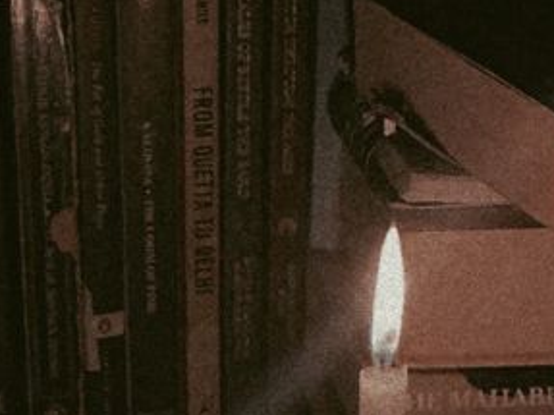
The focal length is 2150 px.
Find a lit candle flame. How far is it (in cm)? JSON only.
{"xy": [388, 302], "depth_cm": 54.1}
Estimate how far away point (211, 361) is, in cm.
76.0
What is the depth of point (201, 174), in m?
0.731
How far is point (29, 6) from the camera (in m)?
0.701
